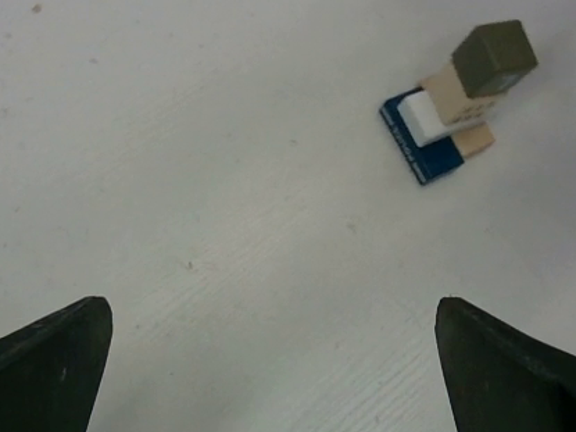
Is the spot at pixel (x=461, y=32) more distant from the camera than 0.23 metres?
Yes.
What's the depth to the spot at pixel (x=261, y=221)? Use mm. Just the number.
328
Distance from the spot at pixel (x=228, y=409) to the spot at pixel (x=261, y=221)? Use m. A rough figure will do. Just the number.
0.11
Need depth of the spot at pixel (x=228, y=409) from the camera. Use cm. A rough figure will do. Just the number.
29
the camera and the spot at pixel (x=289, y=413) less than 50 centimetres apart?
Yes.
